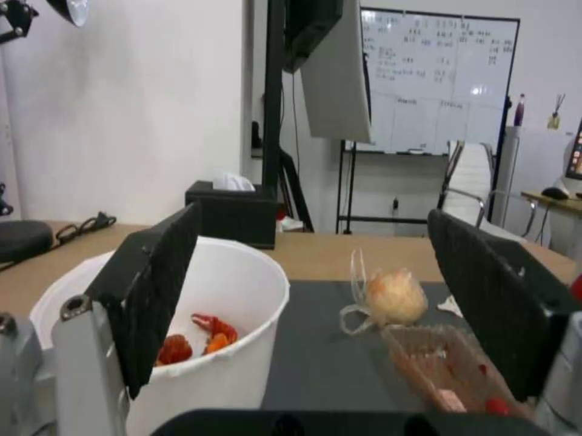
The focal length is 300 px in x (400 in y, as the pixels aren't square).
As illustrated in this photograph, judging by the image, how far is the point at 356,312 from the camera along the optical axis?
0.470m

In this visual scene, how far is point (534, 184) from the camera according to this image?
3058mm

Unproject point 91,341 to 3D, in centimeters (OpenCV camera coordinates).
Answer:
(-4.4, 2.0, 6.4)

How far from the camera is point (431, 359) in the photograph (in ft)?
1.248

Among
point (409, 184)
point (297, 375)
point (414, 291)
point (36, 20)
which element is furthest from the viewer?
point (409, 184)

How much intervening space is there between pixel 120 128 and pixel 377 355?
0.695 meters

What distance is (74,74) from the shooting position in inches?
27.03

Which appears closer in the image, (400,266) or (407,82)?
(400,266)

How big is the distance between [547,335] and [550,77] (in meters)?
4.105

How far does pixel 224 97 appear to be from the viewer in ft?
2.370

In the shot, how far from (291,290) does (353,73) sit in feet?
4.595

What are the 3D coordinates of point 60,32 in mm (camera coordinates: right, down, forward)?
(-533, -322, 670)

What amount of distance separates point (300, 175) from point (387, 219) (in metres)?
0.987

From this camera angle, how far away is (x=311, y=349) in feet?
1.266

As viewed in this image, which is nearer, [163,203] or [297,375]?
[297,375]

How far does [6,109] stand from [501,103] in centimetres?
369.1

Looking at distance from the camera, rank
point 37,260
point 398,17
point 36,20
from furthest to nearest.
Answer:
point 398,17
point 36,20
point 37,260

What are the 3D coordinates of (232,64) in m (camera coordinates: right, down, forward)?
(-0.143, -0.280, 0.710)

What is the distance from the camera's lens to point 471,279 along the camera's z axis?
9.6 centimetres

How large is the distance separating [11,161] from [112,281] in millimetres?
856

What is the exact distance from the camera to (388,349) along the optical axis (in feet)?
1.251

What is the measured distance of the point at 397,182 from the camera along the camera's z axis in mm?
3213

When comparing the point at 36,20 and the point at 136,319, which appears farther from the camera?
the point at 36,20
